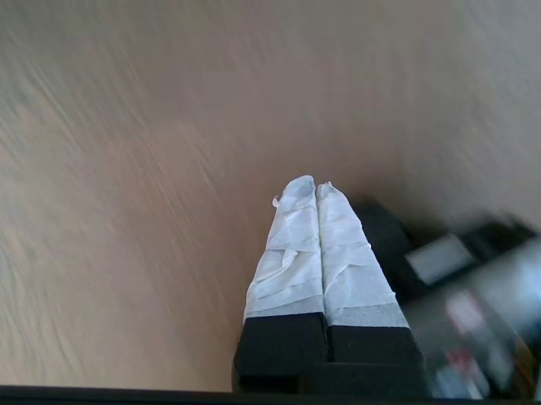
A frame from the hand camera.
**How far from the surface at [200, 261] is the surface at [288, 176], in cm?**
17.0 cm

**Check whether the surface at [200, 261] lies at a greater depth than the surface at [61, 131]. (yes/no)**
yes

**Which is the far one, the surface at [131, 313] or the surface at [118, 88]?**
the surface at [131, 313]

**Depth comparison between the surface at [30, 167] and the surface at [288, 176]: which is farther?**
the surface at [288, 176]

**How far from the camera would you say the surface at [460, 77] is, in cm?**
57.0 cm

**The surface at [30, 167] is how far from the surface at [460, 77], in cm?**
60.6 cm

